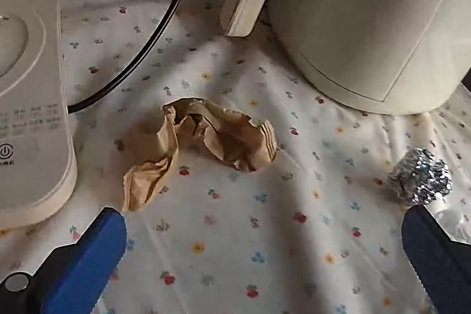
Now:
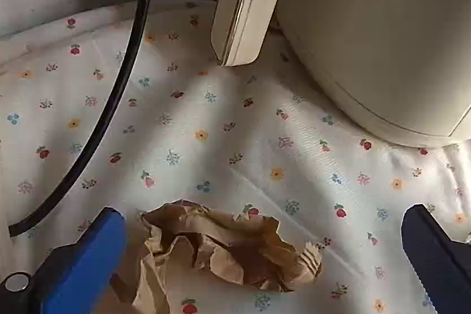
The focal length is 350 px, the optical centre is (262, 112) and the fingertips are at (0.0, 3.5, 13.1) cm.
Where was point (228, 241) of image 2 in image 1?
[217, 126]
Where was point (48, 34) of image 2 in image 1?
out of view
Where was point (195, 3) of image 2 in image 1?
out of view
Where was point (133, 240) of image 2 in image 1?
[154, 121]
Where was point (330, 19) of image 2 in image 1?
[302, 12]
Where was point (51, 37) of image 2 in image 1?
[104, 0]
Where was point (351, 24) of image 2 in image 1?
[315, 14]
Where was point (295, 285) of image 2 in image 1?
[256, 162]
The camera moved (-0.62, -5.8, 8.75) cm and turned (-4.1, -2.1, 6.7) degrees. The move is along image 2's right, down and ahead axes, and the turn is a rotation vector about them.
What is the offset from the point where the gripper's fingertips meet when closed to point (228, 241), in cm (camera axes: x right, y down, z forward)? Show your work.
In image 1: (217, 126)
Lens distortion: small
Corrected for the turn = (217, 126) rotated by (4.1, 2.1, -6.7) degrees = (230, 105)
Disparity in y = 105 - 241 = -136 px
Pixels from centre = 105 - 112 = -7 px
Depth = (focal length * move down - pixels from centre * move ahead) / disparity = (350 * (-5.8) - (-7) * 8.75) / (-136) = (-2030 - (-61.25)) / (-136) = -1968.75 / (-136) = 14.5 cm
Right of the camera: about -1.5 cm
Down from the camera: about 5.6 cm
Offset = (right, down, depth) - fingertips = (-1.5, 5.6, 14.5) - (0.0, 3.5, 13.1) = (-1.5, 2.1, 1.4) cm
Between the fingers? no
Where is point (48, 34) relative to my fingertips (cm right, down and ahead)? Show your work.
In image 1: out of view, so can't triangulate
Depth by eye: about 20.8 cm
Right of the camera: about -15.0 cm
Down from the camera: about -5.5 cm
Offset = (right, down, depth) - fingertips = (-15.0, -5.5, 20.8) - (0.0, 3.5, 13.1) = (-15.0, -9.0, 7.7) cm
Between the fingers? no
